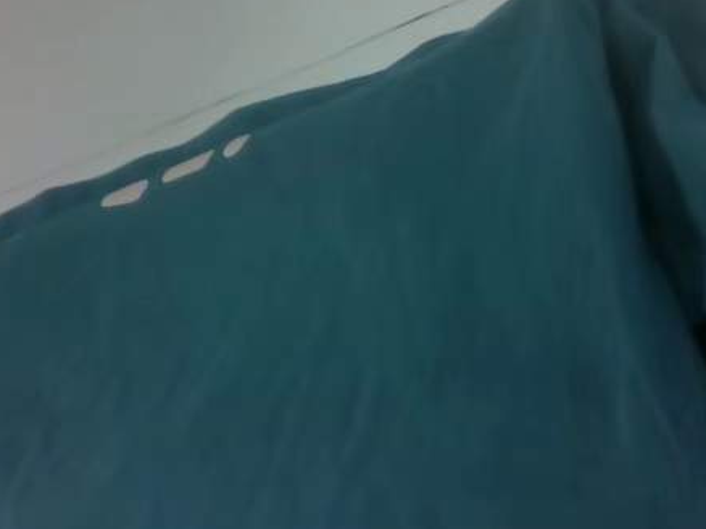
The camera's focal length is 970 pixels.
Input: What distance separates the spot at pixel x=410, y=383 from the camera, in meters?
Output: Roughly 0.299 meters from the viewpoint.
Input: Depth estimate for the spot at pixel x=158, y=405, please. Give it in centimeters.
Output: The spot at pixel x=158, y=405 sits about 36.8 centimeters away.
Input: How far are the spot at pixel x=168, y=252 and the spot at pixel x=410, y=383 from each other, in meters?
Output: I get 0.164 meters.
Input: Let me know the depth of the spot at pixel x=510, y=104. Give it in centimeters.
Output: I'd say 33.7 centimeters.
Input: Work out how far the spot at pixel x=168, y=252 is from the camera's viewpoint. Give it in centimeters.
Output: I'd estimate 42.4 centimeters.
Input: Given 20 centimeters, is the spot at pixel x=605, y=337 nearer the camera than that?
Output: no
